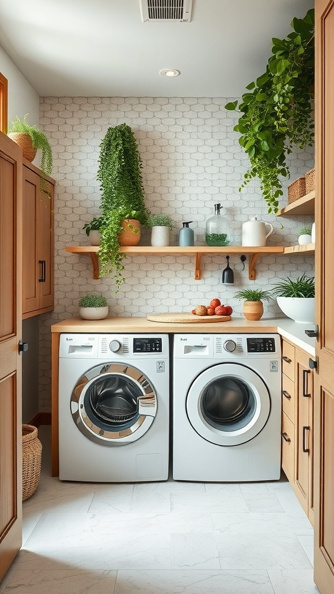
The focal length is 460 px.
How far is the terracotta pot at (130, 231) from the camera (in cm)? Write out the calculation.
Edge pixels: (129, 219), (129, 246)
Physical span ~ 19.5 cm
Apparent span = 246 - 219 = 27 px
Distance from the camera = focal length * physical span / apparent span = 460 * 19.5 / 27 = 332.2 cm
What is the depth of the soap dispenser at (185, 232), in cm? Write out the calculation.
Edge pixels: (186, 221), (186, 246)
Physical span ~ 18.5 cm
Apparent span = 246 - 221 = 25 px
Distance from the camera = focal length * physical span / apparent span = 460 * 18.5 / 25 = 340.4 cm
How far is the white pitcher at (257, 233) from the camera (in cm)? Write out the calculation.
Edge pixels: (241, 231), (272, 231)
Physical span ~ 22.8 cm
Apparent span = 272 - 241 = 31 px
Distance from the camera = focal length * physical span / apparent span = 460 * 22.8 / 31 = 338.3 cm
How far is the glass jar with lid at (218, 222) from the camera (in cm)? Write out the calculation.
Edge pixels: (218, 203), (217, 246)
Physical span ~ 32.3 cm
Apparent span = sqrt((218 - 217)**2 + (246 - 203)**2) = 43 px
Distance from the camera = focal length * physical span / apparent span = 460 * 32.3 / 43 = 345.5 cm
